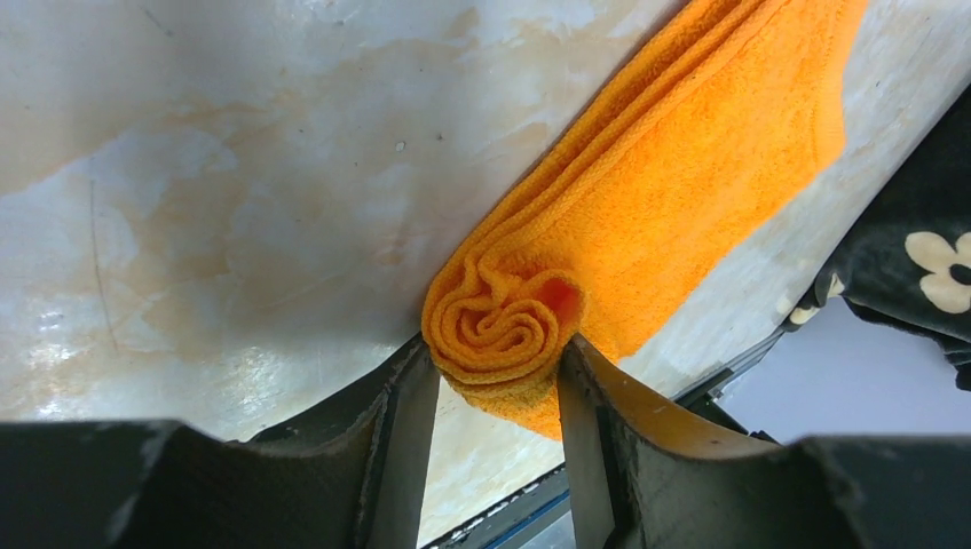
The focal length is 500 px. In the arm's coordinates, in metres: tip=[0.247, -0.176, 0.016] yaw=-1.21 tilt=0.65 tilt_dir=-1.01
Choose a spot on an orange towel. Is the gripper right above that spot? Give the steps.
Orange towel: at (705, 134)
Going straight down, the gripper lands at: (493, 338)
Gap right in the picture ≈ 0.080 m
Gap up in the picture ≈ 0.045 m
Picture right, in the arm's axes = (cos(yaw), sin(yaw)) = (cos(-1.21), sin(-1.21)) = (0.353, -0.936)
Picture up, in the arm's axes = (-sin(yaw), cos(yaw)) = (0.936, 0.353)
Move = gap right × picture right + gap up × picture up = 0.080 × (0.353, -0.936) + 0.045 × (0.936, 0.353) = (0.070, -0.059) m
Goal = tip + move = (0.247, -0.176) + (0.070, -0.059) = (0.317, -0.235) m
Distance to move = √(0.070² + (-0.059)²) = 0.092 m
Lined up (within 0.02 m)? 0.092 ≥ 0.02, so no
